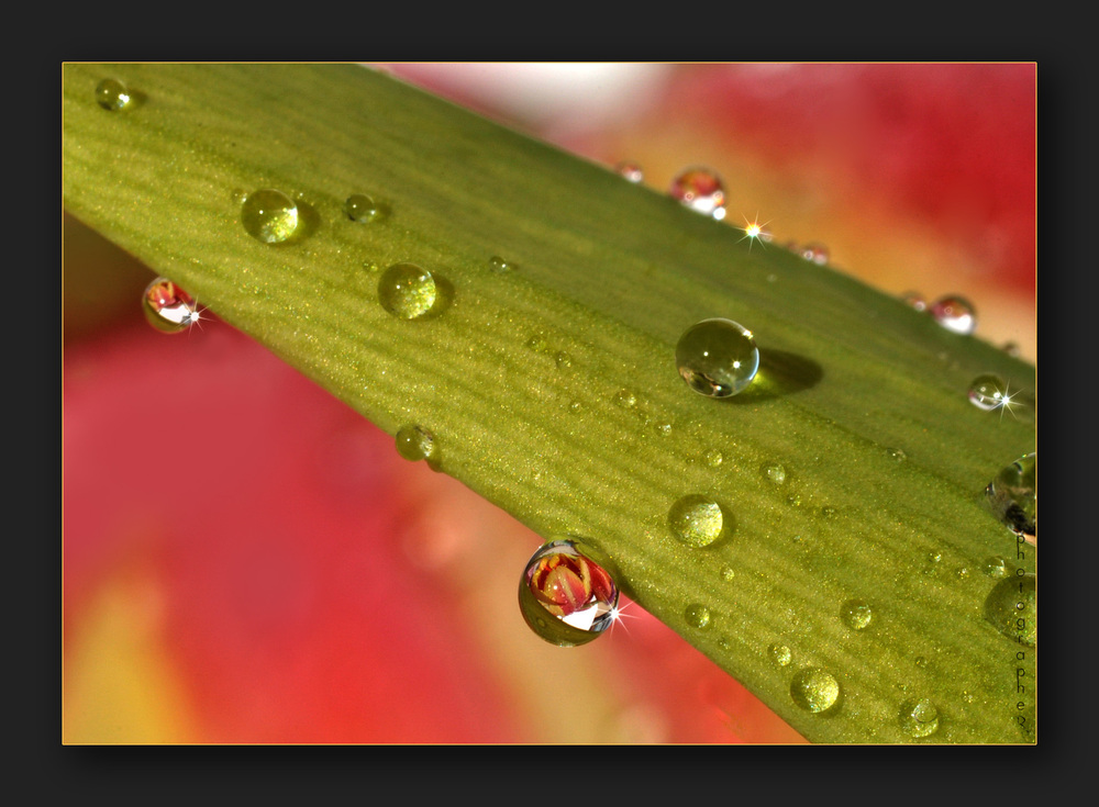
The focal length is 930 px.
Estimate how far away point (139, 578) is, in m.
0.037
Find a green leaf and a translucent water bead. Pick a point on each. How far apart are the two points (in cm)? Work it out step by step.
Green leaf: at (603, 373), depth ≈ 2.6 cm
Translucent water bead: at (567, 594), depth ≈ 2.7 cm
Difference across the image ≈ 0.6 cm
Depth difference = 2.7 − 2.6 = 0.1 cm
Straight-line distance = √(difference across the image² + depth difference²) = √(0.6² + 0.1²) = 0.6 cm
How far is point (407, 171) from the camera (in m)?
0.029
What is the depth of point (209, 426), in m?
0.038
